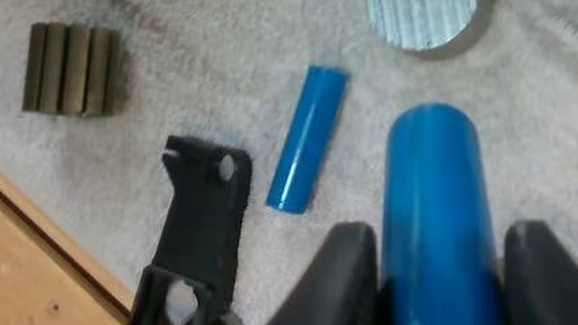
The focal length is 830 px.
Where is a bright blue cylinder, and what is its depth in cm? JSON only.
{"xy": [319, 107], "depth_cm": 36.5}
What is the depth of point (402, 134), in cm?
13.5
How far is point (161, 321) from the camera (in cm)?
37.7
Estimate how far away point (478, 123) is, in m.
0.36
